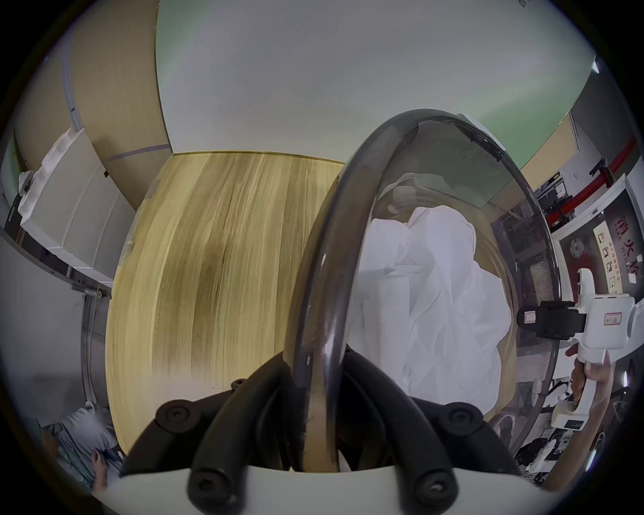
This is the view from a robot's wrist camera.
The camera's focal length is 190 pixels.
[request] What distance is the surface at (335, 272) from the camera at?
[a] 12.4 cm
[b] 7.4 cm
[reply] [b]
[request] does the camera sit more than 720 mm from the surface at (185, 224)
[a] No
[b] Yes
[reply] [a]
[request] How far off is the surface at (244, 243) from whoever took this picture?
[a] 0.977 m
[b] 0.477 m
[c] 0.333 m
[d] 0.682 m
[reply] [c]
